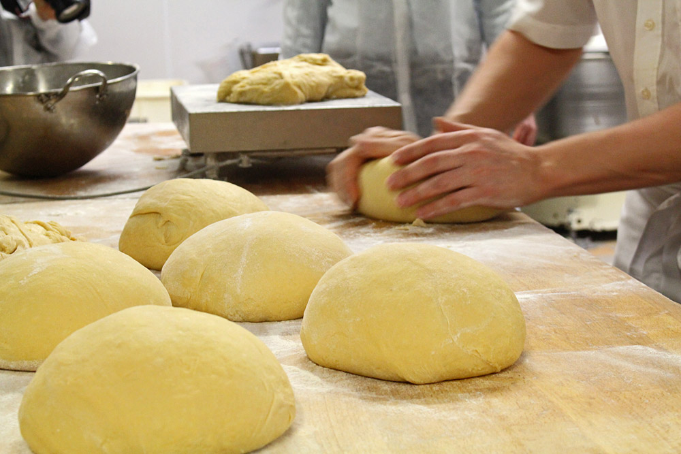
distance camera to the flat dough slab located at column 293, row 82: 1498 mm
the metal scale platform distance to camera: 1473 mm
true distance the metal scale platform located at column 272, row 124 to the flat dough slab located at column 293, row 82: 73 mm
